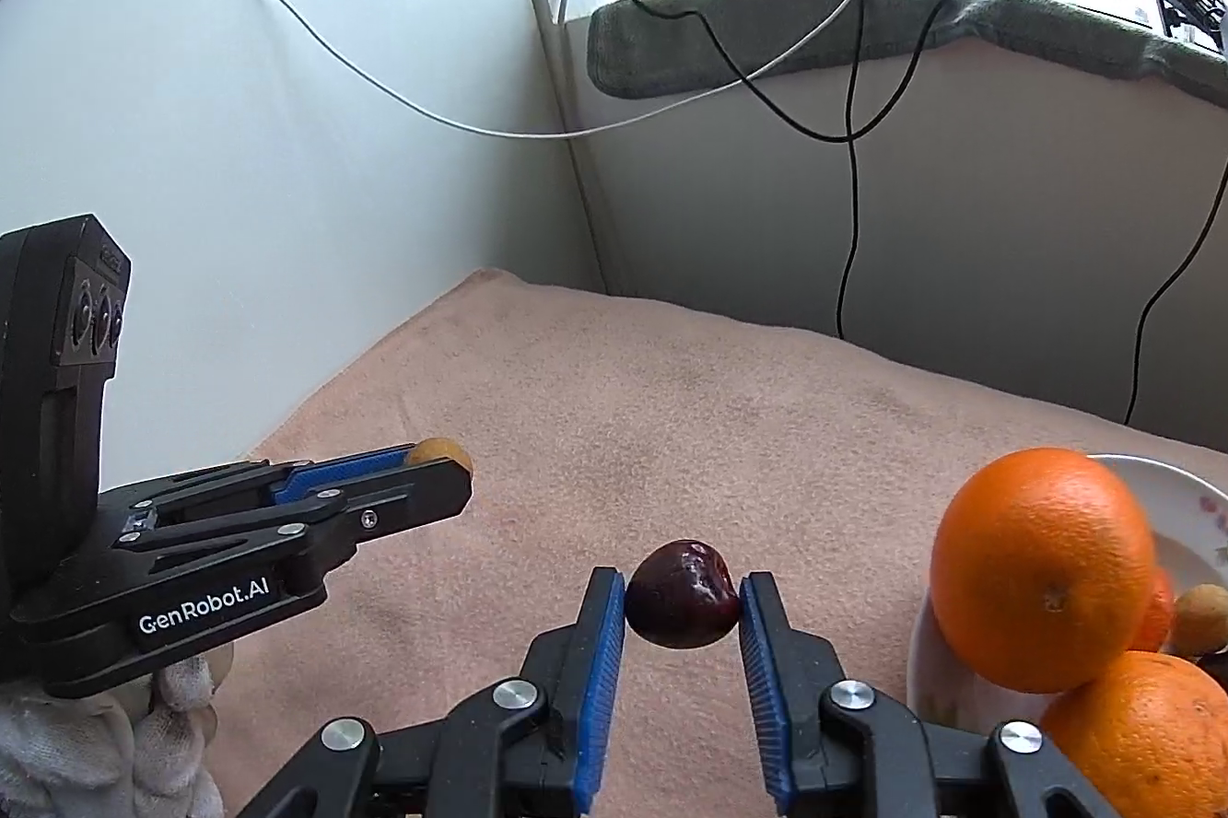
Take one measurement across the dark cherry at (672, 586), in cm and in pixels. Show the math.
Actual size ≈ 2.3 cm
Edges: (656, 549), (699, 647)
Apparent size = √((699 − 656)² + (647 − 549)²) = 107 px
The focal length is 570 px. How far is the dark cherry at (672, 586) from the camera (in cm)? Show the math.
Depth = focal length × actual size / apparent size = 570 × 2.3 / 107 = 12.3 cm
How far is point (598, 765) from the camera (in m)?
0.07
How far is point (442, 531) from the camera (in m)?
0.25
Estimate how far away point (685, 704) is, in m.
0.18
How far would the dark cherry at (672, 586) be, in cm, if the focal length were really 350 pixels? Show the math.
Depth = focal length × actual size / apparent size = 350 × 2.3 / 107 = 7.5 cm
